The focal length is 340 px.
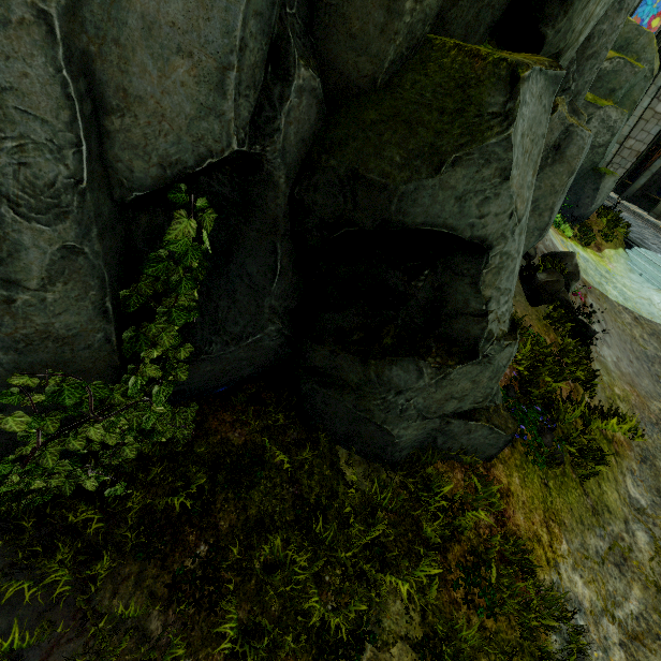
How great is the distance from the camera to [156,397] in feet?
11.2

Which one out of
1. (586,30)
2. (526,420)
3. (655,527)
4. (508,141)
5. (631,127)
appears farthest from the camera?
(631,127)

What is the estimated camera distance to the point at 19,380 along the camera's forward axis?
2.49 metres

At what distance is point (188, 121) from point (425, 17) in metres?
1.99

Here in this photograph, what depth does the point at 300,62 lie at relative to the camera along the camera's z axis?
247cm

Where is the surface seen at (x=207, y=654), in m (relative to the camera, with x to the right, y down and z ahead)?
(-1.16, 3.04, 3.27)

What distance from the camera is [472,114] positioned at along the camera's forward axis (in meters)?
2.60

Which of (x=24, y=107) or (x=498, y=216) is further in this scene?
(x=498, y=216)

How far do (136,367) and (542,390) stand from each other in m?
6.32

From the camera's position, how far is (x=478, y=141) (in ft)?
8.45

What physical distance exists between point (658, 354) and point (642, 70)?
33.4ft

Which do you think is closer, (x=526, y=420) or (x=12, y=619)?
(x=12, y=619)

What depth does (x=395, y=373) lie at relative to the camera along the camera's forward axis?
12.9 ft

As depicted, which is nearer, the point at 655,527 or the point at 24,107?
the point at 24,107

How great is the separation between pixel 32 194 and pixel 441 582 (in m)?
5.15

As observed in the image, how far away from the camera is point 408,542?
164 inches

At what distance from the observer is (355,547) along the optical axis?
3.65m

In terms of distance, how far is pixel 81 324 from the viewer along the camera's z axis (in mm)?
2640

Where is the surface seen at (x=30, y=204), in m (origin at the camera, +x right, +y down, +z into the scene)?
(-1.77, -0.74, 2.01)

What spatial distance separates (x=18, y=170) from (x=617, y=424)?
25.1 ft

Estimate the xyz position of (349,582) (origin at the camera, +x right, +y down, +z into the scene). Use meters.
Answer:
(0.20, 2.70, 3.72)

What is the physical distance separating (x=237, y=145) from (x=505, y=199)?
232 centimetres

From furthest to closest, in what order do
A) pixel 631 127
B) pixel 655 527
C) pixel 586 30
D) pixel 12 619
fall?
pixel 631 127 → pixel 655 527 → pixel 586 30 → pixel 12 619
